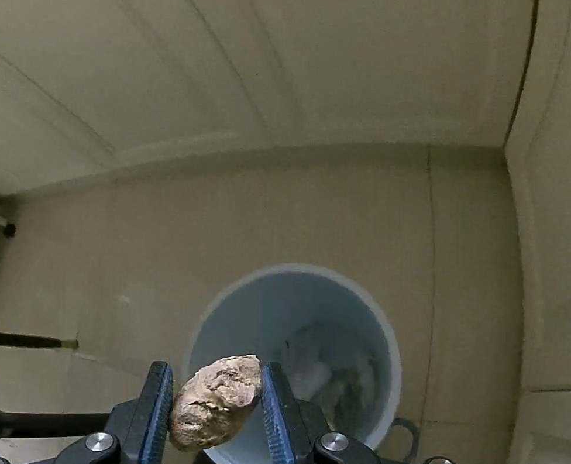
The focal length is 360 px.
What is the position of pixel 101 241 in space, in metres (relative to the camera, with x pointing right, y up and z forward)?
(-0.490, -0.017, 0.880)

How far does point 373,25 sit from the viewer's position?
0.413 metres

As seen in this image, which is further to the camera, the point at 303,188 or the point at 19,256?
the point at 19,256

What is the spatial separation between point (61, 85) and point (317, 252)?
58.6 centimetres

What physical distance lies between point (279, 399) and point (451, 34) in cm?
49.7

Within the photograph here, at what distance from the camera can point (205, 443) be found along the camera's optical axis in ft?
0.329

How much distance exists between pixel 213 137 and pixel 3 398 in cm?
101.0

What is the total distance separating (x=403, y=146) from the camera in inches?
26.57

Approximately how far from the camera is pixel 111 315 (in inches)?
31.22

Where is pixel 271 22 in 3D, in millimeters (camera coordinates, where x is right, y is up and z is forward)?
(-5, 279, 423)

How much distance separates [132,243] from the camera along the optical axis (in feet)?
2.787

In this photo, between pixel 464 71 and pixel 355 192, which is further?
pixel 355 192

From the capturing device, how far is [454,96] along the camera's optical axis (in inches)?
20.19

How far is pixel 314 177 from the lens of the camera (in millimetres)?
777

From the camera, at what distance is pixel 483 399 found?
541mm

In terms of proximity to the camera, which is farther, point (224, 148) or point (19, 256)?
point (19, 256)

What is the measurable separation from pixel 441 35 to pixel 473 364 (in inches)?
21.05

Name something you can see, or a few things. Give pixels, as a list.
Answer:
- pale blue bin (293, 277)
